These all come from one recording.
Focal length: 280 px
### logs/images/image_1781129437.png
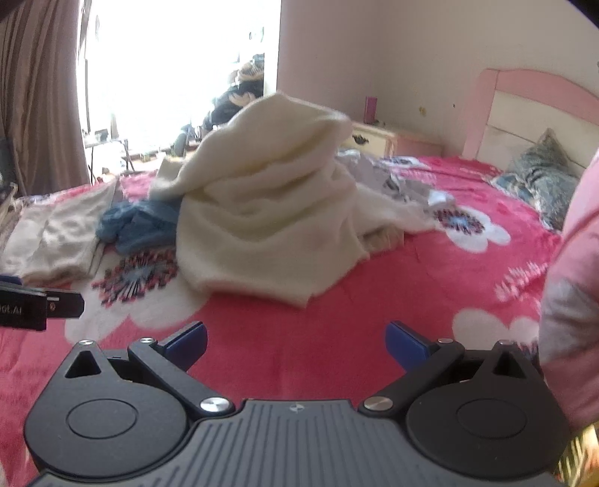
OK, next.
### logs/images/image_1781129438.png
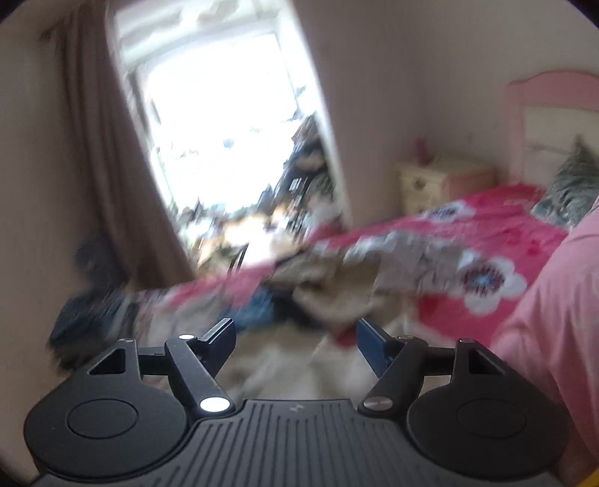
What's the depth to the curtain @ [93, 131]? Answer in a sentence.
The curtain @ [93, 131] sits 1314 mm from the camera.
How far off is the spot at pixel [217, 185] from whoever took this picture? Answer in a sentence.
Measured from the camera, the spot at pixel [217, 185] is 3268 mm away.
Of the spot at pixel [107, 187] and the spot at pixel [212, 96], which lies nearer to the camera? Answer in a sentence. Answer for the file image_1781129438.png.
Of the two, the spot at pixel [107, 187] and the spot at pixel [212, 96], the one nearest the camera is the spot at pixel [107, 187].
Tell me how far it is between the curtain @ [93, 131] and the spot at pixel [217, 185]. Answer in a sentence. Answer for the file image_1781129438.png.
The actual distance between the curtain @ [93, 131] and the spot at pixel [217, 185] is close to 1984 mm.
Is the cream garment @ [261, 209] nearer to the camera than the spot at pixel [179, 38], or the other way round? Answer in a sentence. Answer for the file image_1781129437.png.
Comparing the spot at pixel [179, 38] and the cream garment @ [261, 209], the smaller distance from the camera belongs to the cream garment @ [261, 209].
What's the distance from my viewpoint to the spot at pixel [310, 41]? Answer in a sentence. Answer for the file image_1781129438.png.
The spot at pixel [310, 41] sits 1440 mm from the camera.
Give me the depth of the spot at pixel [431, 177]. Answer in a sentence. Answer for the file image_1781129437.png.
The photo places the spot at pixel [431, 177] at a depth of 809 mm.
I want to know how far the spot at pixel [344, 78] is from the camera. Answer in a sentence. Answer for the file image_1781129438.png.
From the lens, the spot at pixel [344, 78] is about 1562 mm away.
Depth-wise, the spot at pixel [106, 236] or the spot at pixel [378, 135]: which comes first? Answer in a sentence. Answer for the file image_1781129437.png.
The spot at pixel [106, 236] and the spot at pixel [378, 135] differ in depth, and the closer of them is the spot at pixel [106, 236].
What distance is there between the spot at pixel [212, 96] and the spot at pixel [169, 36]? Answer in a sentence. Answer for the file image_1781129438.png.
The direct distance between the spot at pixel [212, 96] and the spot at pixel [169, 36] works out to 965 mm.
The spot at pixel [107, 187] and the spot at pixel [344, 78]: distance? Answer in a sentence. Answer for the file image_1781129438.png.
The actual distance between the spot at pixel [107, 187] and the spot at pixel [344, 78] is close to 1727 mm.
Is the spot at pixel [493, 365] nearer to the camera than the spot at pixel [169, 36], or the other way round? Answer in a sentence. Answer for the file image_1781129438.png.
Of the spot at pixel [169, 36] and the spot at pixel [493, 365], the shallower in depth is the spot at pixel [493, 365].
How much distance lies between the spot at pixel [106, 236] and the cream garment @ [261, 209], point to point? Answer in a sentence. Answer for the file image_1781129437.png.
Between the spot at pixel [106, 236] and the cream garment @ [261, 209], the distance is 275 mm.
